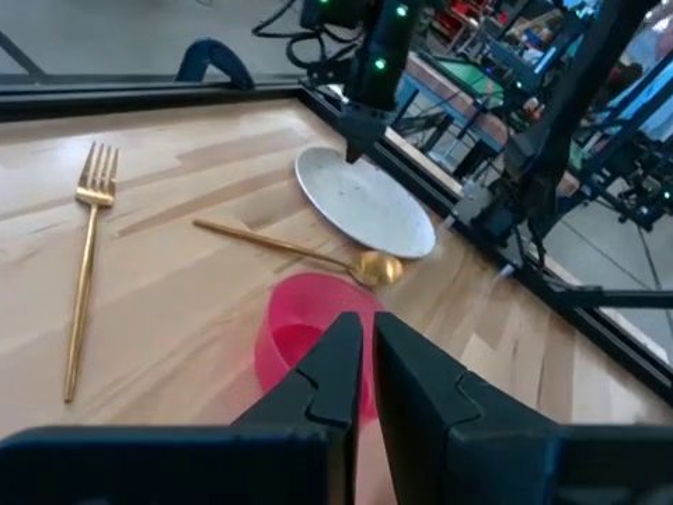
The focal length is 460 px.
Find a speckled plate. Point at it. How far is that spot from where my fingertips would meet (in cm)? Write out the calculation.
Where the fingertips would meet: at (375, 336), depth ≈ 11.0 cm
Speckled plate: at (352, 191), depth ≈ 60.5 cm
Forward = object depth − fingertip depth = 60.5 − 11.0 = 49.5 cm
Right of the fingertips ≈ 1.5 cm
Down from the fingertips ≈ -10.6 cm
Total distance = √(forward² + right² + down²) = √(49.5² + 1.5² + (-10.6)²) = 50.6 cm
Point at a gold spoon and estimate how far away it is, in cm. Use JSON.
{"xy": [377, 268], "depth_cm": 46.8}
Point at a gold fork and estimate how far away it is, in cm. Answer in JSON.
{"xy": [94, 194], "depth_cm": 35.3}
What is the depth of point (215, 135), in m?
0.523
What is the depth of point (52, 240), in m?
0.309
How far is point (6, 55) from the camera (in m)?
1.969
